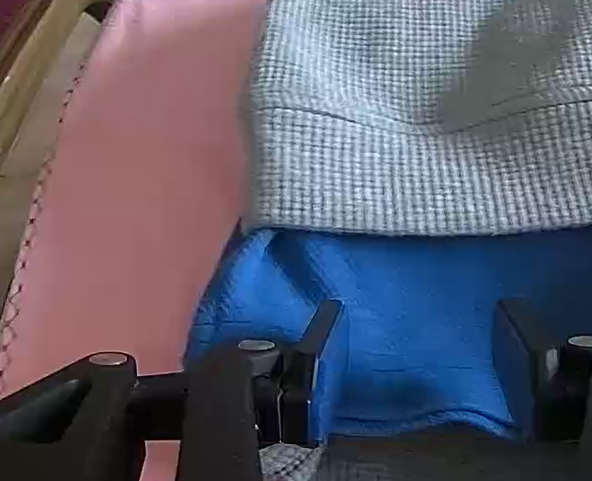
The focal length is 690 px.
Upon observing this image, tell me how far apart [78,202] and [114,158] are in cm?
2.4

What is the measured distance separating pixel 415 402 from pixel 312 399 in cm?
7.3

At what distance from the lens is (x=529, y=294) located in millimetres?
177

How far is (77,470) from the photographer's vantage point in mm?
72

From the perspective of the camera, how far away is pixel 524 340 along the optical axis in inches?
4.33

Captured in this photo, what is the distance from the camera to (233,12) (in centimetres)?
30.4

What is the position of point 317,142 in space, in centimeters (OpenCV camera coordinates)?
(0.6, -2.9, 20.4)

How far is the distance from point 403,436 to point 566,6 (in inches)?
5.93

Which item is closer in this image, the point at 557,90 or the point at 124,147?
the point at 557,90

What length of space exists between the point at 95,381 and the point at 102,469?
1.9 centimetres

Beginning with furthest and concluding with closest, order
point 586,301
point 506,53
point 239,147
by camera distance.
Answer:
1. point 239,147
2. point 506,53
3. point 586,301

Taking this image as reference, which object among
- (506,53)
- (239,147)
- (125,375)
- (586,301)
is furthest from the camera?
(239,147)

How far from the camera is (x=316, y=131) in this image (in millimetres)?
206

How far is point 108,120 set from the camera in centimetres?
28.0

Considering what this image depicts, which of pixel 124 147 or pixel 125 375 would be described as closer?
pixel 125 375

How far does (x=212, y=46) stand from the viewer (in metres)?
0.29

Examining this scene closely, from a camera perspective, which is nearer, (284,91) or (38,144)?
(284,91)

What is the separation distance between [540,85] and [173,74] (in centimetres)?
15.9

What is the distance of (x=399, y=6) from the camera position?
23.2 centimetres

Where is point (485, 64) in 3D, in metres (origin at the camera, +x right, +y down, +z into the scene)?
(0.061, -0.057, 0.211)

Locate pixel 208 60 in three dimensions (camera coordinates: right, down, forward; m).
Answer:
(-0.039, -0.077, 0.288)

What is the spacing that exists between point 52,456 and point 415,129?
160mm

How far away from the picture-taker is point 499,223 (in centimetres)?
18.5
